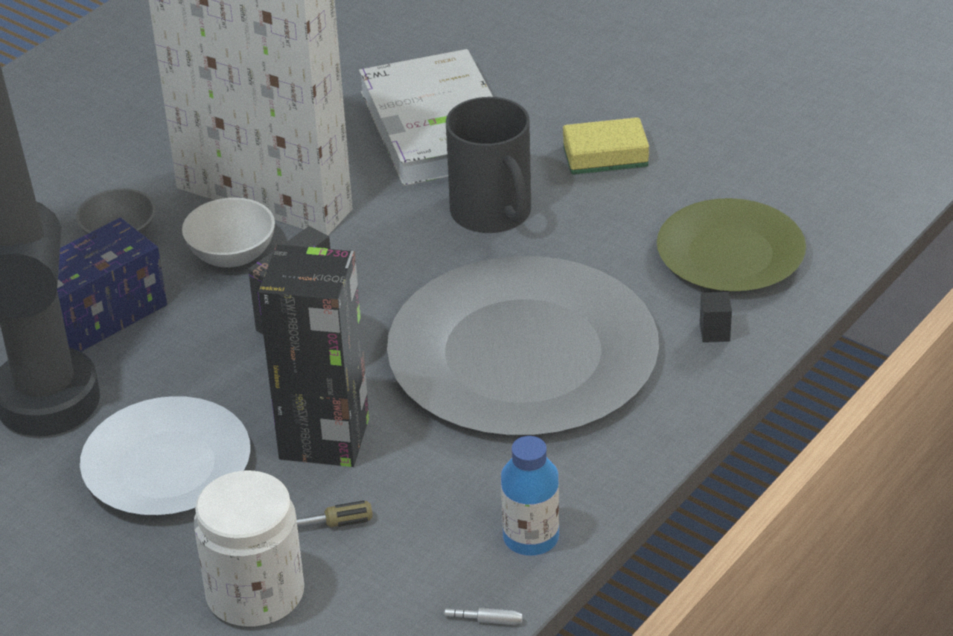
Q1. please estimate depth for the book near 420,109
A. 3.44 meters B. 2.43 meters
A1. B

Q2. From where this photo was taken, how far away is the plate near 523,345?
A. 1.15 meters B. 2.16 meters C. 0.62 meters
A2. B

Q3. From where this photo was taken, how far away is pixel 211,220?
A. 2.30 meters B. 3.81 meters C. 1.39 meters
A3. A

